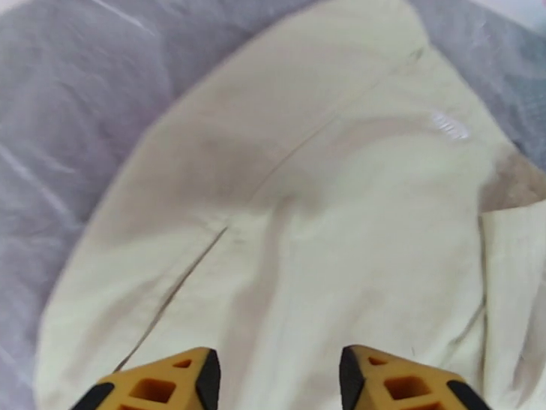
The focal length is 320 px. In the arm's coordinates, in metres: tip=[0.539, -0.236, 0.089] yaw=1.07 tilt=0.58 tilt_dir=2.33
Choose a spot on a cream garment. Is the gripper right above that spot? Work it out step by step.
Cream garment: at (331, 197)
Spot straight below the gripper: (255, 301)
Offset right in the image ≈ 0.044 m
Offset up in the image ≈ 0.058 m
Image right, in the arm's axes = (cos(yaw), sin(yaw)) = (cos(1.07), sin(1.07)) = (0.480, 0.877)
Image up, in the arm's axes = (-sin(yaw), cos(yaw)) = (-0.877, 0.480)
Move = offset right × image right + offset up × image up = 0.044 × (0.480, 0.877) + 0.058 × (-0.877, 0.480) = (-0.030, 0.066) m
Target = tip + move = (0.539, -0.236) + (-0.030, 0.066) = (0.509, -0.170) m
Distance to move = √((-0.030)² + 0.066²) = 0.072 m
Lined up (within 0.02 m)? 0.072 ≥ 0.02, so no
